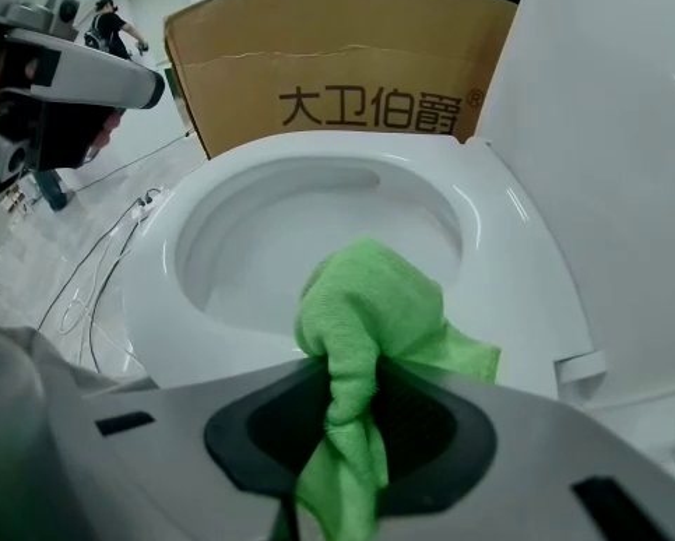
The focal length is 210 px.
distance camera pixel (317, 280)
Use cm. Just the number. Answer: 11.5
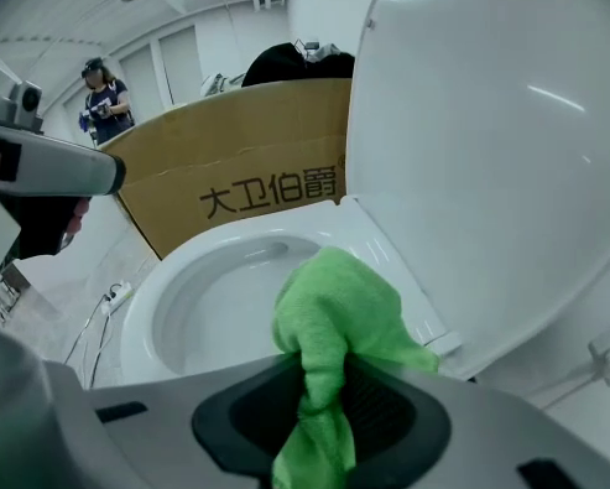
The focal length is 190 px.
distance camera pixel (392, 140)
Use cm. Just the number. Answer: 19.7
